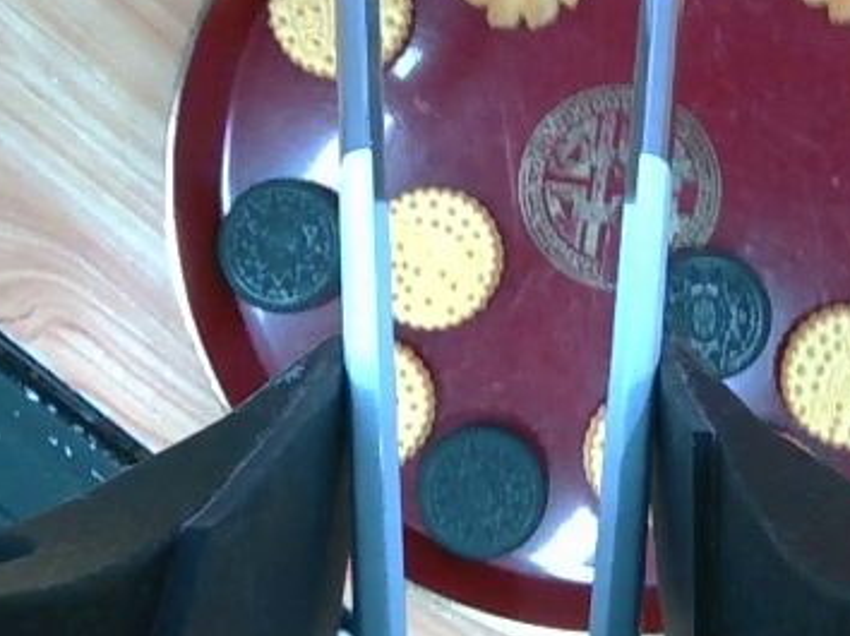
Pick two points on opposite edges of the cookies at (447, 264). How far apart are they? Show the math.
Actual size ≈ 4.7 cm
Edge pixels: (445, 188), (449, 327)
Size in pixels = √((449 - 445)² + (327 - 188)²) = 139 px
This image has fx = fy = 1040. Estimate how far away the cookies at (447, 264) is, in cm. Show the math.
Distance = focal length · actual size / size in pixels = 1040 · 4.7 / 139 = 35.2 cm
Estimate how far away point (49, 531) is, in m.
0.08
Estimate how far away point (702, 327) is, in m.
0.35
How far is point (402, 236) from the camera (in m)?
0.35
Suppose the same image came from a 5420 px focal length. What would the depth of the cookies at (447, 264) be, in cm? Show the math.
Distance = focal length · actual size / size in pixels = 5420 · 4.7 / 139 = 183.3 cm
